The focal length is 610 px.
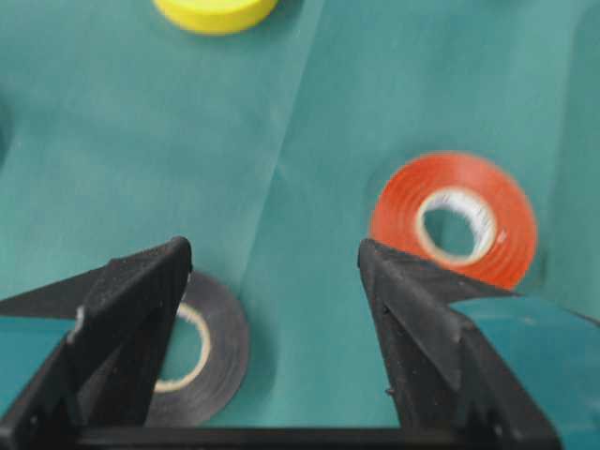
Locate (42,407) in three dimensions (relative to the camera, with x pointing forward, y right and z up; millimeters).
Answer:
(79, -33, -23)

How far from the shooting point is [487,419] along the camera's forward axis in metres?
0.080

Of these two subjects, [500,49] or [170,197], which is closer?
[170,197]

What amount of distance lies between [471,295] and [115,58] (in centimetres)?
26.7

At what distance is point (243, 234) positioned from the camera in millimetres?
293

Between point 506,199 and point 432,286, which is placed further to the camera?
point 506,199

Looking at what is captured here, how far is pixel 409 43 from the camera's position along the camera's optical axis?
33.3cm

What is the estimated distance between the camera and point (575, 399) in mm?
78

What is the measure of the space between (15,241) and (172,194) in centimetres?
7.6

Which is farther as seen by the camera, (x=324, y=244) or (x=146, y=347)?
(x=324, y=244)

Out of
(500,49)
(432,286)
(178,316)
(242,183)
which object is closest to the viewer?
(432,286)

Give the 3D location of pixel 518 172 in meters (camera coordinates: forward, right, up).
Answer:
(0.312, 0.114, 0.031)

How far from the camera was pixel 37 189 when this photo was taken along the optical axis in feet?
0.959

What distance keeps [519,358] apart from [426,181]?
21.4cm

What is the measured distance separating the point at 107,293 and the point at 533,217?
25.0 centimetres

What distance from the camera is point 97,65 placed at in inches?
12.41

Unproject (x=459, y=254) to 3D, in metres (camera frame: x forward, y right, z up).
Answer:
(0.296, 0.079, -0.010)

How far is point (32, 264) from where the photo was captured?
0.921 feet

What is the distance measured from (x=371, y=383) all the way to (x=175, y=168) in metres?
0.139

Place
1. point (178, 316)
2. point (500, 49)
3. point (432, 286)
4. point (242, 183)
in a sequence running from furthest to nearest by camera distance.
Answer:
point (500, 49) → point (242, 183) → point (178, 316) → point (432, 286)

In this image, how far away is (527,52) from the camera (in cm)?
33.6

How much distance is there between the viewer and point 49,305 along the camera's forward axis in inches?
3.91

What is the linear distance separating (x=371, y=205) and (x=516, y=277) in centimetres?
7.5
